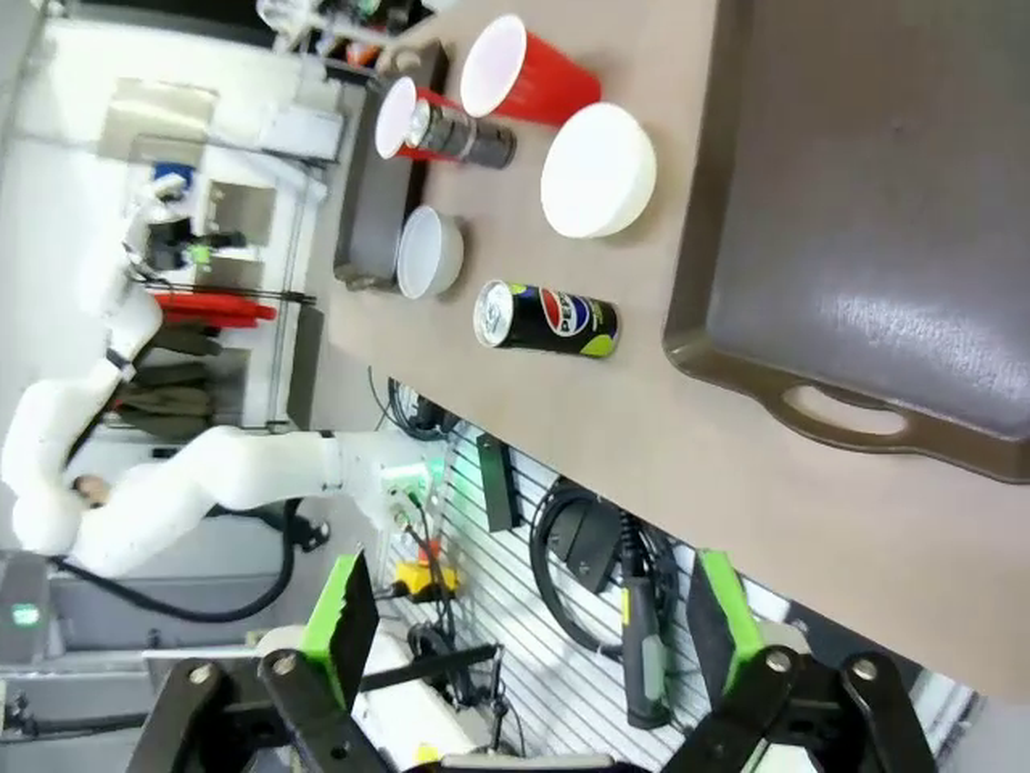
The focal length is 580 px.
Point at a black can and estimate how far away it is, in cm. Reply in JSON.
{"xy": [517, 314], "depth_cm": 42.3}
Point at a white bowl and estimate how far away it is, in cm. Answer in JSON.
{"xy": [602, 165], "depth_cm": 45.5}
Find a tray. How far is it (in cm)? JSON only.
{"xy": [853, 266], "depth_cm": 32.1}
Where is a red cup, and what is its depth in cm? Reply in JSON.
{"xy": [517, 76], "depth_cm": 43.9}
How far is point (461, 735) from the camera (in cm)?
83.4
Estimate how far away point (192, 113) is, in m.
3.333
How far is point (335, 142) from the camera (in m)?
3.784
